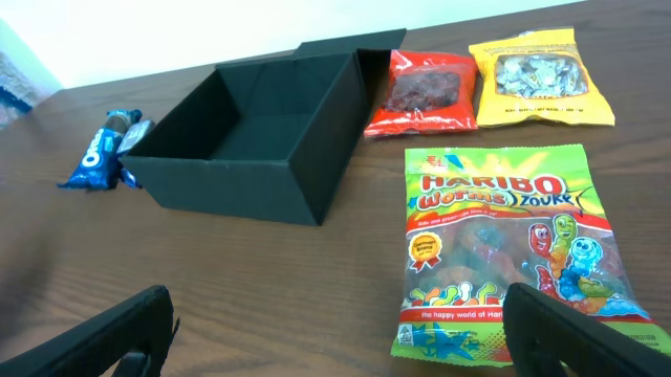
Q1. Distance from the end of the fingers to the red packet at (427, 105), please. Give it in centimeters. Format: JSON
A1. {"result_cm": 29.6}

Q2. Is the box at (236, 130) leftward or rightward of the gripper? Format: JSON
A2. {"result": "left"}

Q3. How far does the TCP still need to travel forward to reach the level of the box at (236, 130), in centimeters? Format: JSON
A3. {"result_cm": 37.5}

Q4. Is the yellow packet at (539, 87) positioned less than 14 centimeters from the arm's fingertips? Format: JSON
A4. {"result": false}

